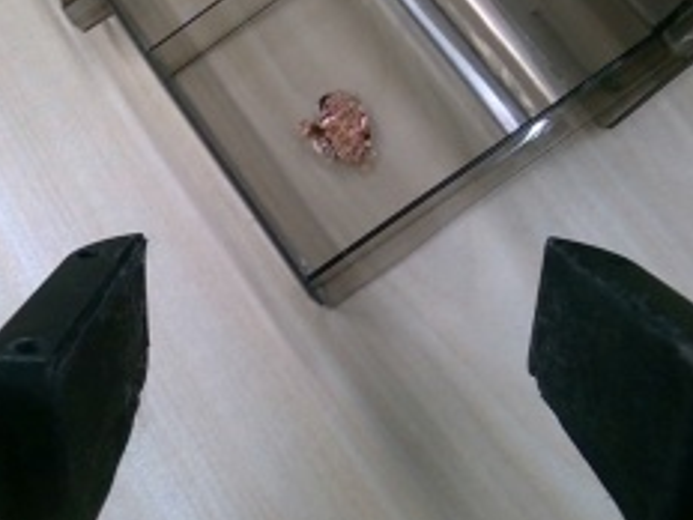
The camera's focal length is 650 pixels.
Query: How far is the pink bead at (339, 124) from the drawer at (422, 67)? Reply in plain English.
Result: The straight-line distance between the pink bead and the drawer is 2.9cm.
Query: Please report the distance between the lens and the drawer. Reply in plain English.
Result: From the lens, the drawer is about 17.9cm away.
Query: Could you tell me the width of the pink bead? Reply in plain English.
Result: A gripper closing on the pink bead needs an opening of about 1.8cm.
